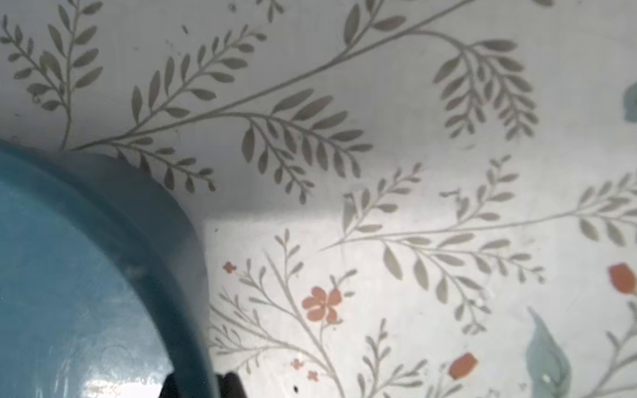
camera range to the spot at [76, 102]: 116 mm.
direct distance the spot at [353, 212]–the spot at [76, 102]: 99 mm.
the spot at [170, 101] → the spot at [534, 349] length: 139 mm.
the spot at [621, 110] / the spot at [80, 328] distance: 180 mm.
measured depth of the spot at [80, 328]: 129 mm.
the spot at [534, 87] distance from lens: 132 mm.
